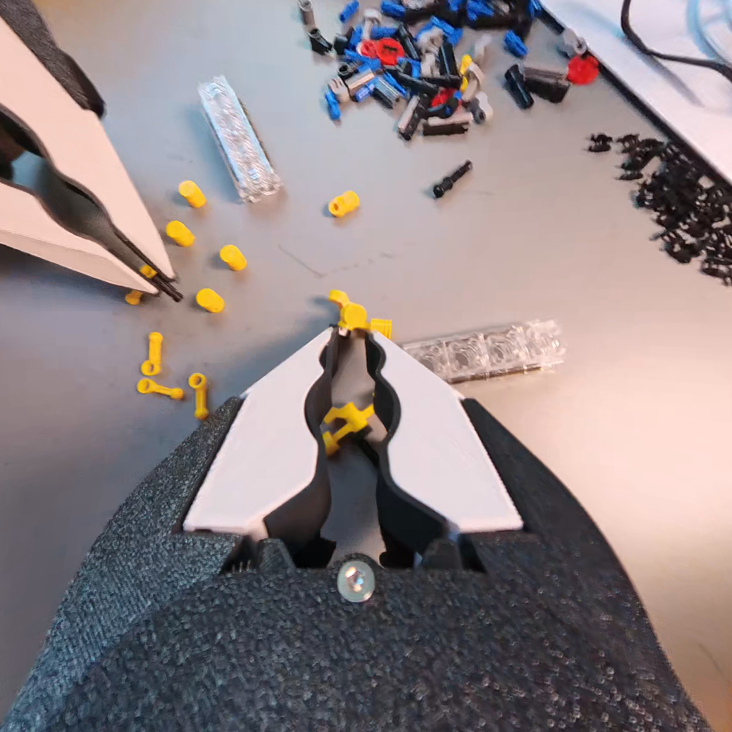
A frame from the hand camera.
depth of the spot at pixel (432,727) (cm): 3.9
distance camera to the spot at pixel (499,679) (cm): 4.3
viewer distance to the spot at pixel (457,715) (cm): 4.0
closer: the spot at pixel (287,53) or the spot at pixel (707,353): spot at pixel (707,353)
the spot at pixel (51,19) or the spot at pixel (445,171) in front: spot at pixel (445,171)
